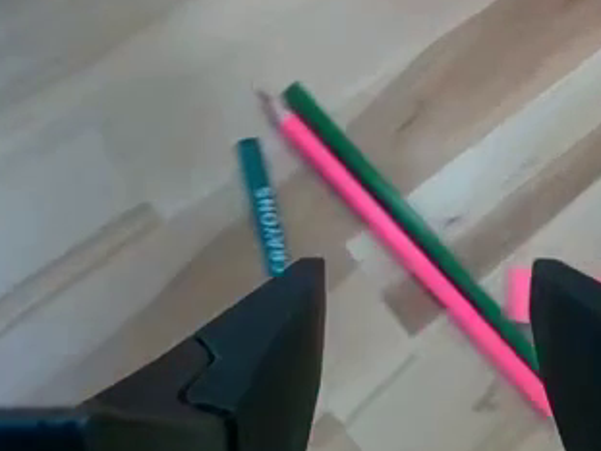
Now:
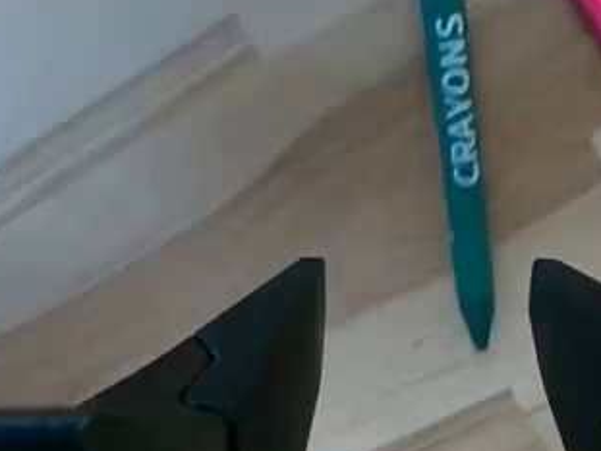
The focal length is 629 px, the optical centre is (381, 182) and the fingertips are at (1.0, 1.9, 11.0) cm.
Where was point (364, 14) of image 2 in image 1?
[216, 194]
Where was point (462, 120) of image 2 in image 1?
[275, 238]
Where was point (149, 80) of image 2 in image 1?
[96, 240]
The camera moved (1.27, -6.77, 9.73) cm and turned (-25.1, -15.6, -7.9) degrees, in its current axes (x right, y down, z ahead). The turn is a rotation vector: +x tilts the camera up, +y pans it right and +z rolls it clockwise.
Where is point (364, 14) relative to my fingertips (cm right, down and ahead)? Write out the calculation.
Match in image 1: (216, 194)
Lens distortion: small
With the camera's turn undone = (216, 194) rotated by (25.1, 15.6, 7.9) degrees = (406, -107)
Disparity in y = -107 - 14 = -121 px
Pixels from centre = -107 - 182 = -289 px
Depth = (focal length * move down - pixels from centre * move ahead) / disparity = (629 * (-6.77) - (-289) * 9.73) / (-121) = (-4258.33 - (-2811.97)) / (-121) = -1446.36 / (-121) = 12.0 cm
Right of the camera = (x - centre x) * depth / focal length = (364 - 381) * 12.0 / 629 = -0.3 cm
Down from the camera = (y - centre y) * depth / focal length = (14 - 182) * 12.0 / 629 = -3.2 cm
Offset = (right, down, depth) - fingertips = (-0.3, -3.2, 12.0) - (1.0, 1.9, 11.0) = (-1.3, -5.1, 1.0) cm
Between the fingers? no
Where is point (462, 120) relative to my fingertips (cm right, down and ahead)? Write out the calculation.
Match in image 1: (275, 238)
Lens distortion: small
With the camera's turn undone = (275, 238) rotated by (25.1, 15.6, 7.9) degrees = (462, -51)
Disparity in y = -51 - 120 = -171 px
Pixels from centre = -51 - 182 = -233 px
Depth = (focal length * move down - pixels from centre * move ahead) / disparity = (629 * (-6.77) - (-233) * 9.73) / (-171) = (-4258.33 - (-2267.09)) / (-171) = -1991.24 / (-171) = 11.6 cm
Right of the camera = (x - centre x) * depth / focal length = (462 - 381) * 11.6 / 629 = 1.5 cm
Down from the camera = (y - centre y) * depth / focal length = (120 - 182) * 11.6 / 629 = -1.1 cm
Offset = (right, down, depth) - fingertips = (1.5, -1.1, 11.6) - (1.0, 1.9, 11.0) = (0.5, -3.0, 0.6) cm
Between the fingers? no
